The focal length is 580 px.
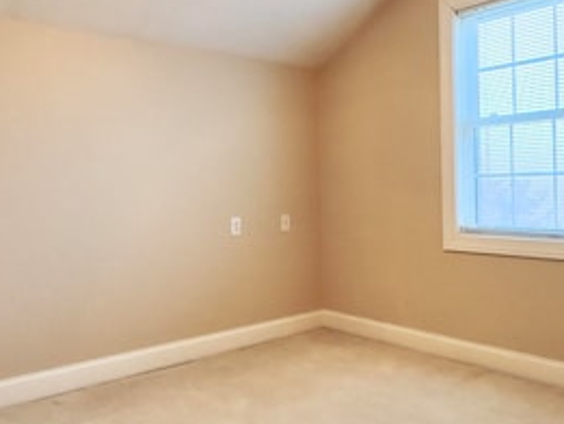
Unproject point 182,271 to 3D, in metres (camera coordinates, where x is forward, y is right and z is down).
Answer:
(3.77, -0.60, 0.36)

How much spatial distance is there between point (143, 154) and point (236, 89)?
0.80 meters

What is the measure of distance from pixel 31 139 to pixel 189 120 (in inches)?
36.9

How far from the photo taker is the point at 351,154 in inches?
164

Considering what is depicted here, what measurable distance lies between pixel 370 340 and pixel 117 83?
233 centimetres

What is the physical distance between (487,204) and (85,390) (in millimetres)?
2497

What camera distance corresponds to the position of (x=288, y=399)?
3.03m

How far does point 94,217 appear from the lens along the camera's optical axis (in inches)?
135

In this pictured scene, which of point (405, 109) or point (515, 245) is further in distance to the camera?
point (405, 109)

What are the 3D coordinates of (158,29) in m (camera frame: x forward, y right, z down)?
(3.49, -0.71, -1.09)

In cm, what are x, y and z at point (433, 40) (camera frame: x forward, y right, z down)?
(353, 96, -109)

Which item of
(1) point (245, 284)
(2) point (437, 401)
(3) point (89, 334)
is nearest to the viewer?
(2) point (437, 401)

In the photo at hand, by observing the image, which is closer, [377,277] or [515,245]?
[515,245]

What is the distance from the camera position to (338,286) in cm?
433

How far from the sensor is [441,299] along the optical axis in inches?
141

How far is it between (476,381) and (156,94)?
8.18 feet

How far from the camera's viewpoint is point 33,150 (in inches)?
127

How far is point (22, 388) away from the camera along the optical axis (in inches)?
126

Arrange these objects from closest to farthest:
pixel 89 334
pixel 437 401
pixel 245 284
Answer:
pixel 437 401 → pixel 89 334 → pixel 245 284

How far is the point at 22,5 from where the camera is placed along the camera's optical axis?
305cm

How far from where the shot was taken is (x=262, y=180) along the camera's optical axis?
4.12 m

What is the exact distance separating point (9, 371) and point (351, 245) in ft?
7.28

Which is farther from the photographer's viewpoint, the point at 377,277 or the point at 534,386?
the point at 377,277
